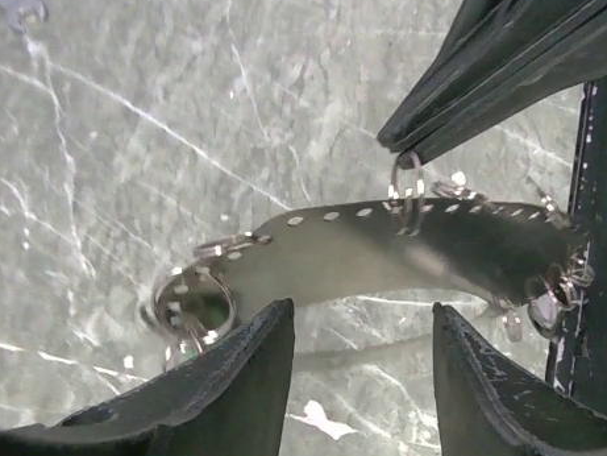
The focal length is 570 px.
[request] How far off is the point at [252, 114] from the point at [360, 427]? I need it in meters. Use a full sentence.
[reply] Between the point at [360, 427] and the point at [252, 114], the distance is 0.235 m.
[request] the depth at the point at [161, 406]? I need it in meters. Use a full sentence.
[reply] The distance between the lens and the point at [161, 406] is 0.083 m.
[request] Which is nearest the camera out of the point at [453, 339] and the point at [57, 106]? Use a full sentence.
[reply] Between the point at [453, 339] and the point at [57, 106], the one closer to the camera is the point at [453, 339].
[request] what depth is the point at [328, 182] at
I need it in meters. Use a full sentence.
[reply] The image puts the point at [328, 182] at a depth of 0.393 m.
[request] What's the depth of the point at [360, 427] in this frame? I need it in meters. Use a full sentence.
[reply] The point at [360, 427] has a depth from the camera of 0.327 m.
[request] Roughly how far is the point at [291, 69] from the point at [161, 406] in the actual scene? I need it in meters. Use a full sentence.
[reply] The 3D distance between the point at [291, 69] and the point at [161, 406] comes to 0.382 m.
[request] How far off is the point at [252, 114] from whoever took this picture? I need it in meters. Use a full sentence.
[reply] Measured from the camera, the point at [252, 114] is 0.429 m away.
